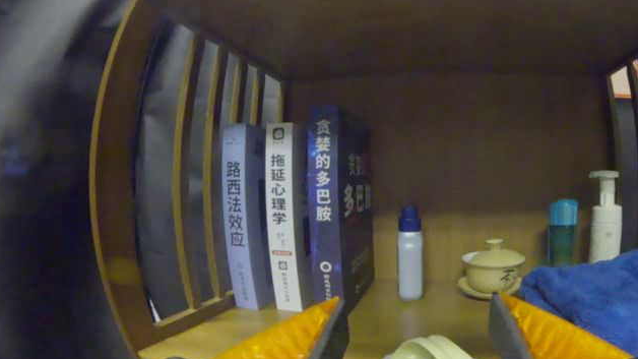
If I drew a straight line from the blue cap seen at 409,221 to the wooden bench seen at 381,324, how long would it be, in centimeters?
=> 14.7 cm.
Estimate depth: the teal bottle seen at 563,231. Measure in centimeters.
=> 32.5 cm.
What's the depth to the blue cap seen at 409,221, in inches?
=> 15.3 in.
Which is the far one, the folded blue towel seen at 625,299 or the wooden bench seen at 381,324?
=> The wooden bench.
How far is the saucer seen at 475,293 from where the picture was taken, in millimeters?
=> 344 mm.
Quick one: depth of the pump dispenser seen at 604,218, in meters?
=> 0.308 m.
